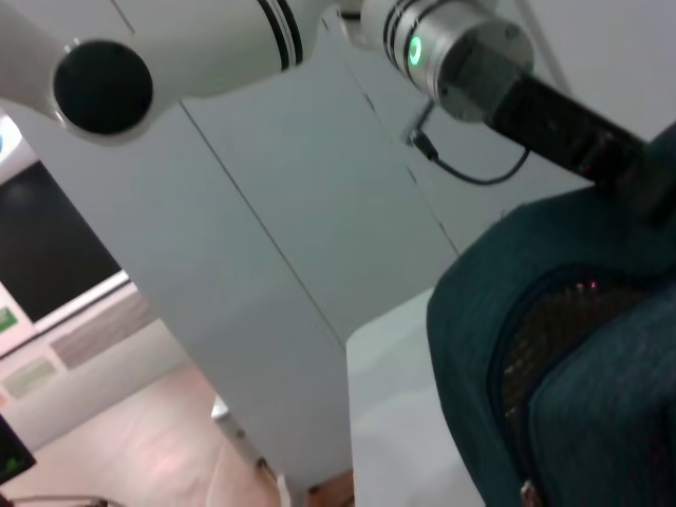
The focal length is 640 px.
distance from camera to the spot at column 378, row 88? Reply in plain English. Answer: 1.39 m.
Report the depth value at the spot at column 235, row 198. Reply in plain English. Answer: Its depth is about 1.49 m.
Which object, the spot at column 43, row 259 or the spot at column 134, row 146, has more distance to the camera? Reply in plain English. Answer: the spot at column 43, row 259
